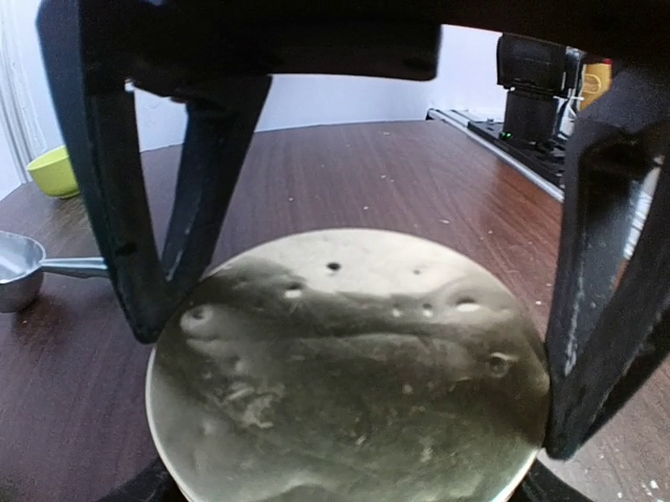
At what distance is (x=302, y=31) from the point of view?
0.07 m

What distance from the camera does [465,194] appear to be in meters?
0.27

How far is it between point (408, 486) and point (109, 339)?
0.558 feet

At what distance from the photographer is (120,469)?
9.8cm

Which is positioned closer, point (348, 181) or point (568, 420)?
point (568, 420)

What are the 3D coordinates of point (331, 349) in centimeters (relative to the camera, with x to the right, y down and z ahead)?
(-0.2, 1.7, 6.6)

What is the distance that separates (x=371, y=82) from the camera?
1.592ft

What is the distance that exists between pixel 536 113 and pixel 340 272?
1.170ft

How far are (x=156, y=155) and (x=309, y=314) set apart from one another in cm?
44.4

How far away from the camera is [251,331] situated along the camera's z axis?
7.0 cm

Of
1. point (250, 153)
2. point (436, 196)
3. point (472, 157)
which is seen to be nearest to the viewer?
point (436, 196)

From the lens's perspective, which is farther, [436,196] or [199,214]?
[436,196]

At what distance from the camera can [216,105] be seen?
0.08m

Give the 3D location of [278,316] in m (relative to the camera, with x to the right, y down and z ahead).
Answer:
(-0.014, 0.011, 0.073)

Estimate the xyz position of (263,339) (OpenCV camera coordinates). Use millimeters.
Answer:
(-16, 15, 68)

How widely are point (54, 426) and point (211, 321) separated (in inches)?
4.76

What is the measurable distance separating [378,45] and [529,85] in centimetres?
32.6

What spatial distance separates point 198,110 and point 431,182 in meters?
0.24

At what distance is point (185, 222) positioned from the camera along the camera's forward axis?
0.267 feet

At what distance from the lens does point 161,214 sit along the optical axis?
0.864ft

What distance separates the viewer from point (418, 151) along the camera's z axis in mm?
361

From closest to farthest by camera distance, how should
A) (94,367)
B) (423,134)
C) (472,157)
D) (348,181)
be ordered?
(94,367) < (348,181) < (472,157) < (423,134)

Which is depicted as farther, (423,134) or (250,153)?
(423,134)
